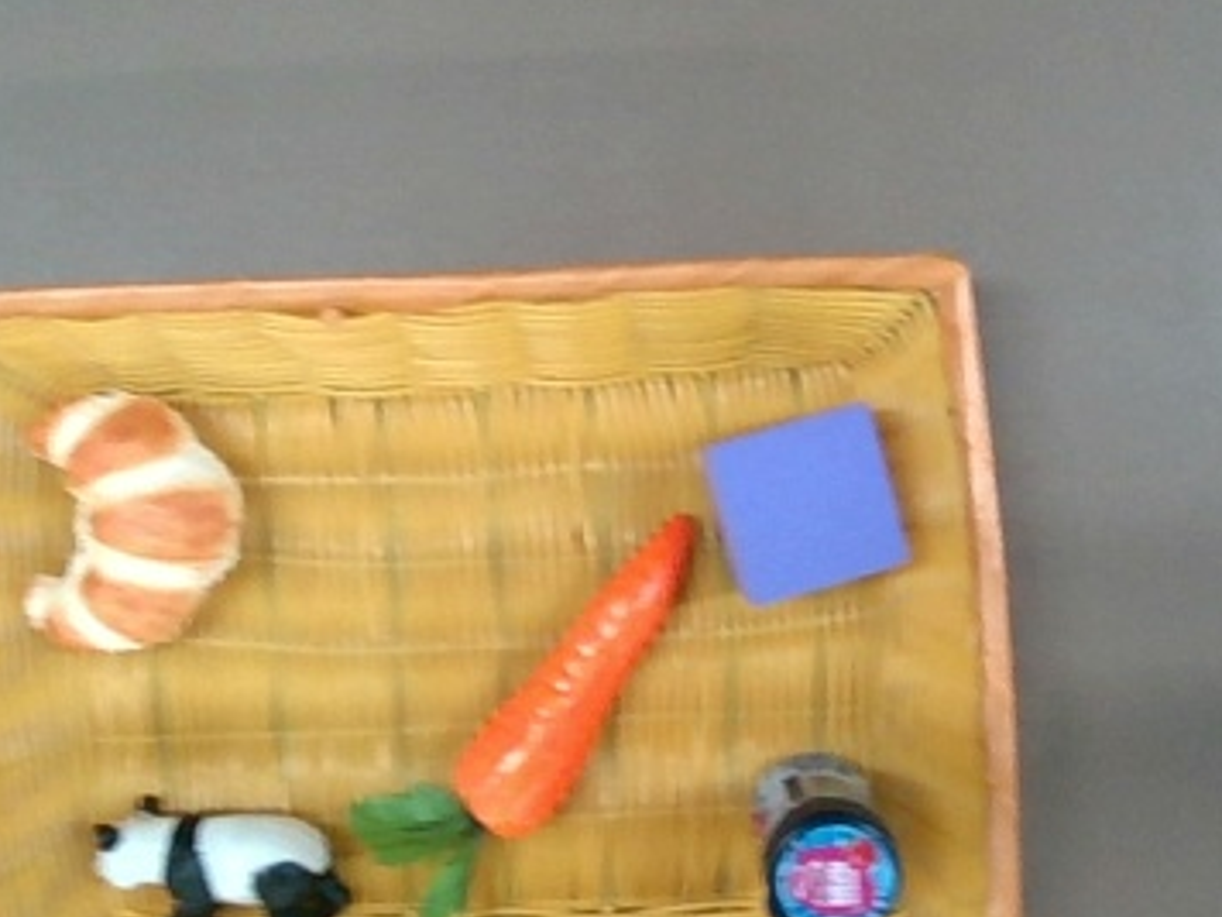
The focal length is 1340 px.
Which of the carrot located at (523, 764) or the purple block located at (804, 496) would come nearer the other if slid rightward in the camera's view?
The carrot

To move the toy panda located at (269, 863) closer to the middle of the picture, which way would it have to go, right or left?
Right

If a tool sweeps the carrot located at (523, 764) rightward in the camera image, does the carrot located at (523, 764) get closer to the purple block located at (804, 496)?
Yes

